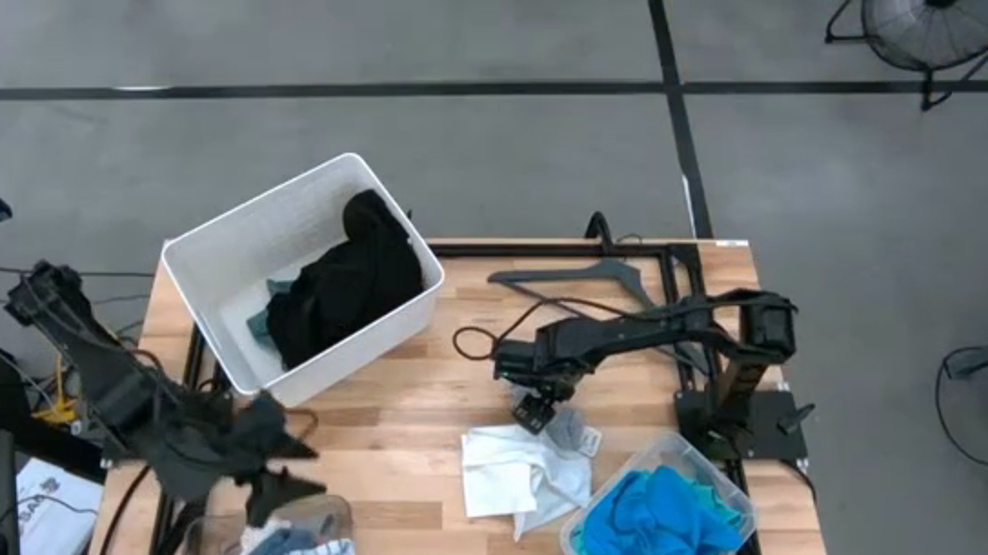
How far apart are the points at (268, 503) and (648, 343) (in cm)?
50.1
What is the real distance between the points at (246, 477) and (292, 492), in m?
0.06
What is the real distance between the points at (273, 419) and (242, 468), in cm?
7.3
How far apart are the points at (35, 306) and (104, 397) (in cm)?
16.0
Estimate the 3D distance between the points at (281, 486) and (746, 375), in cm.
62.3
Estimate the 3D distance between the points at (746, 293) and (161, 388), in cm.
69.2
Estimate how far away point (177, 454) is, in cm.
56.9
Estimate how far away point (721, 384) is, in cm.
88.8
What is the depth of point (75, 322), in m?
0.66
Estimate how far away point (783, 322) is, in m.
0.68
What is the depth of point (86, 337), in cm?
64.9
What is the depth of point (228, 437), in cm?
67.2
